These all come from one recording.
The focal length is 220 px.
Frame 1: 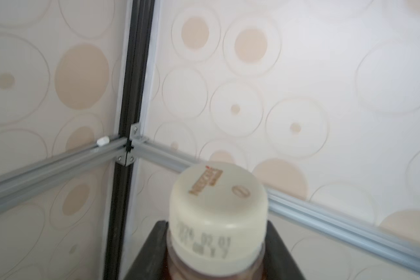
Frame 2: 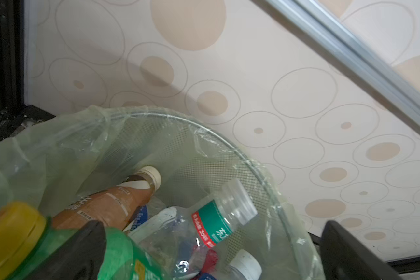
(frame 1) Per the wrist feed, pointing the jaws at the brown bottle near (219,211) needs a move up.
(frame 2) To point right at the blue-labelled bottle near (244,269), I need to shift 35 millimeters right and 153 millimeters down.
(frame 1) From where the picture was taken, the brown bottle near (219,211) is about 66 millimeters away.
